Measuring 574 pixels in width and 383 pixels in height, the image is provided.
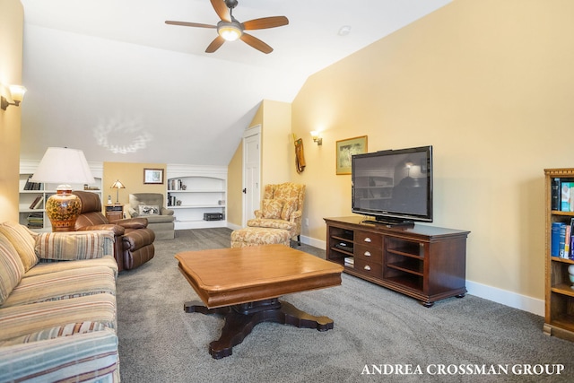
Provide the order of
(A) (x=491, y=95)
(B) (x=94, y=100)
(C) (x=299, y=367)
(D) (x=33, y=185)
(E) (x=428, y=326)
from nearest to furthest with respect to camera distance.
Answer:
(C) (x=299, y=367) → (E) (x=428, y=326) → (A) (x=491, y=95) → (B) (x=94, y=100) → (D) (x=33, y=185)

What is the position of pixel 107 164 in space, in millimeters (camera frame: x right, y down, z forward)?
(-3725, -557, 6391)

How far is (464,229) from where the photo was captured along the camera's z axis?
2.94 m

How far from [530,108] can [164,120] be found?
5250 millimetres

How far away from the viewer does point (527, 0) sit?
8.15 feet

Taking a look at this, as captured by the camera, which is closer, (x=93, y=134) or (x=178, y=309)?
(x=178, y=309)

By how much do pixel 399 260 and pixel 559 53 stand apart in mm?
2113

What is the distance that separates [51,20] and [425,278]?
188 inches

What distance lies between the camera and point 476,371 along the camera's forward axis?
166 centimetres

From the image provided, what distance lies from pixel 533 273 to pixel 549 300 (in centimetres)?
43

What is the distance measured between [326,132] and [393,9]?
6.36 feet

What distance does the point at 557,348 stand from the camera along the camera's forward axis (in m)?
1.90

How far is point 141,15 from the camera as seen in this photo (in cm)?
337

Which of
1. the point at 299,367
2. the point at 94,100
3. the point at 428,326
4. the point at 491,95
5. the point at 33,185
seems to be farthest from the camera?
the point at 33,185

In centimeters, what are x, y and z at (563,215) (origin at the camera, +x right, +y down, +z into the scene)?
(187, 16, 209)

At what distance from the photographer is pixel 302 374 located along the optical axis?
1.61 metres

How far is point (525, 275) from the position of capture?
2.51 m

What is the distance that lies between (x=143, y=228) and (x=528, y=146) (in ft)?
14.0

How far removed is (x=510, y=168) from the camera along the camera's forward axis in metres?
2.59

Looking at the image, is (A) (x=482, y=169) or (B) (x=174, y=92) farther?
(B) (x=174, y=92)

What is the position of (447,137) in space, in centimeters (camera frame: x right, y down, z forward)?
(161, -54, 308)

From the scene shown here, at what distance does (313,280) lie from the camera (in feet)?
6.45
